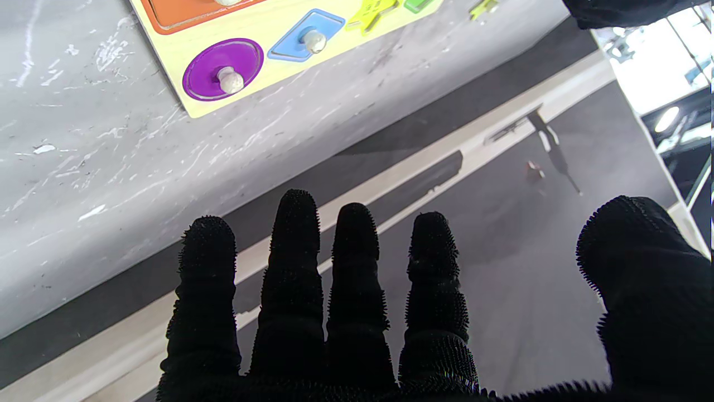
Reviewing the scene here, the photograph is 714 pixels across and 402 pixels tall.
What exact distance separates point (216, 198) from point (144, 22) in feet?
0.949

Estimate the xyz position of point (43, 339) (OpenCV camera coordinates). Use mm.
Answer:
(-377, 164, 363)

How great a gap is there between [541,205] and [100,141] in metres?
0.817

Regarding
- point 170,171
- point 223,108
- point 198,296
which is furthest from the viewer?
point 170,171

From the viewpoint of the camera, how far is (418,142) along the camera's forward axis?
0.635 metres

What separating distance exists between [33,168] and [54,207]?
5.4 cm

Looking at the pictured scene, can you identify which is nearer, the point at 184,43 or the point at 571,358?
the point at 184,43

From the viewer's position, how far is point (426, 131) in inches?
25.44

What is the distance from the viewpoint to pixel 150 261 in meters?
0.424

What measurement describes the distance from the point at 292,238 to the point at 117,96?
0.123 metres

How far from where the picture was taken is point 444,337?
10.3 centimetres

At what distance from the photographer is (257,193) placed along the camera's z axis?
483 mm

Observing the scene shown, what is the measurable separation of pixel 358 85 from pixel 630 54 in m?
3.926

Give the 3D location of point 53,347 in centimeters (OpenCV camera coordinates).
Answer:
(-36.6, 17.5, 36.6)

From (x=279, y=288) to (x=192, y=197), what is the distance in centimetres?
28.4

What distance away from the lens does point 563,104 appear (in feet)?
2.671

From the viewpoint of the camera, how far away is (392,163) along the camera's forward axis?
0.607 m

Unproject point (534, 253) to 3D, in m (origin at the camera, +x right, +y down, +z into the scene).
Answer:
(0.417, 0.111, 0.696)

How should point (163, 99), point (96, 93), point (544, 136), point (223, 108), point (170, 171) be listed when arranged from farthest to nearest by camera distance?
point (544, 136) > point (170, 171) > point (223, 108) > point (163, 99) > point (96, 93)

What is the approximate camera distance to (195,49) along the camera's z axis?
5.80 inches

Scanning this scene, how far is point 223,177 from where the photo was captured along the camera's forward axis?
340 millimetres

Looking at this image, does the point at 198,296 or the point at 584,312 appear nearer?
the point at 198,296

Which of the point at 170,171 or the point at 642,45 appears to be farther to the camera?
the point at 642,45
